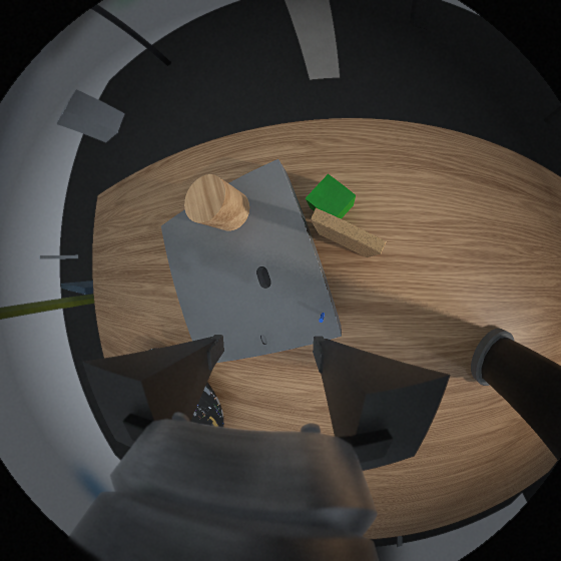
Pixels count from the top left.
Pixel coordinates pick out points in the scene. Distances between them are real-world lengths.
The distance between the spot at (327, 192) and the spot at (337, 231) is 7.0 cm.
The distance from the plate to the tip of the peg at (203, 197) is 5.6 cm.
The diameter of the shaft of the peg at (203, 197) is 5.1 cm.
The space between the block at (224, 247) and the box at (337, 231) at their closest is 0.9 cm.
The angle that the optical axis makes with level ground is 74 deg.
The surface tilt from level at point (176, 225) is 0 deg.
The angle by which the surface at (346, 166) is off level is 0 deg.
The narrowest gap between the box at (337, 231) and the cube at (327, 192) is 0.4 cm.
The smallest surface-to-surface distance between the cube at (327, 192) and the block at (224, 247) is 1.1 cm.
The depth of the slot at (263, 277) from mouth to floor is 1.8 cm.
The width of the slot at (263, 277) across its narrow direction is 1.4 cm.
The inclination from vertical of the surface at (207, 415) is 90 deg.
